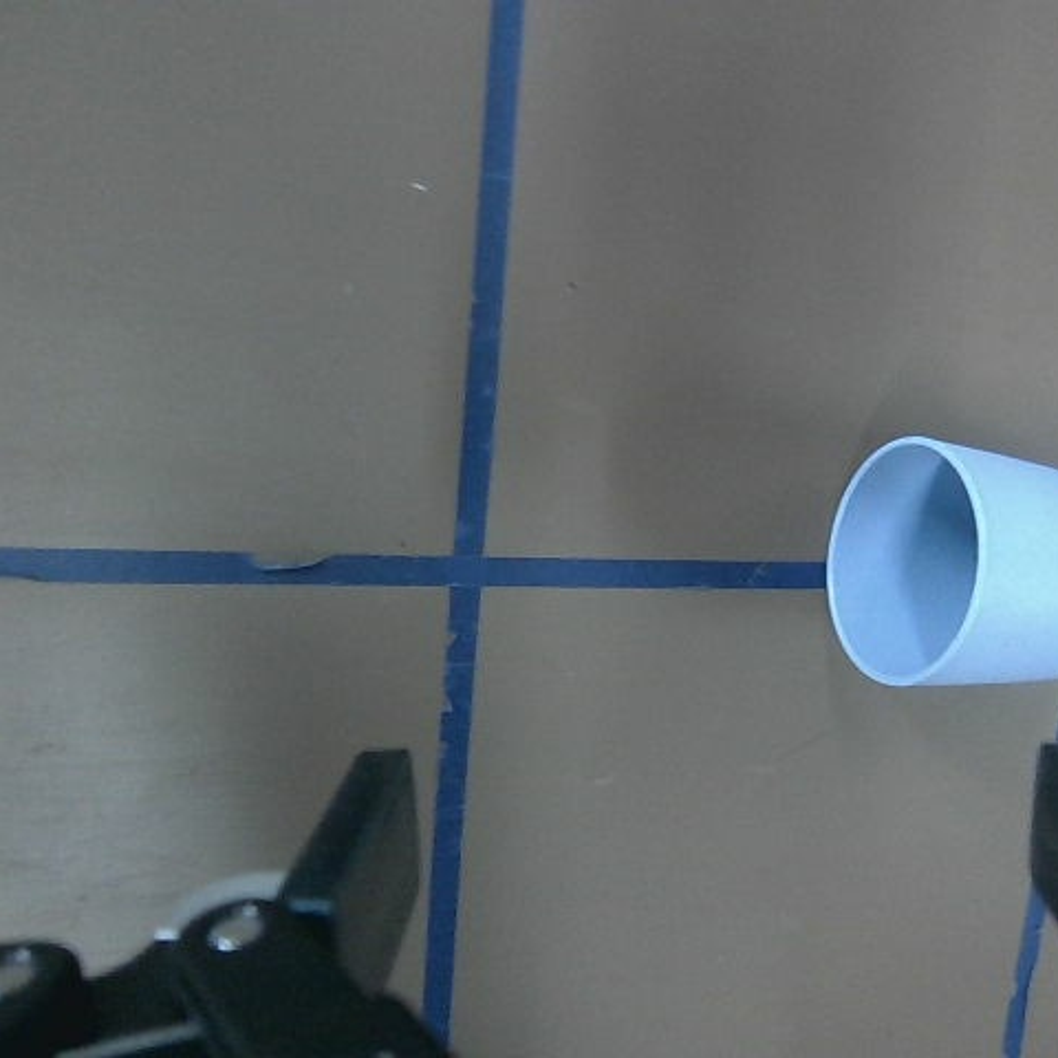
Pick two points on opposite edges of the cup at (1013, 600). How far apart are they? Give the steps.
Real size ≈ 6.7 cm
Edges: (1013, 459), (1013, 679)
Size in the image = 679 - 459 = 220 px
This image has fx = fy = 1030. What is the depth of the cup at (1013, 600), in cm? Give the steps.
Depth = focal length × real size / size in the image = 1030 × 6.7 / 220 = 31.4 cm
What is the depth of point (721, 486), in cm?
34.4
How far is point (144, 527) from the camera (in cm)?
29.6
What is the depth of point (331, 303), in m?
0.30
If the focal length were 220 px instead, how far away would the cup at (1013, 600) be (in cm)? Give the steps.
Depth = focal length × real size / size in the image = 220 × 6.7 / 220 = 6.7 cm
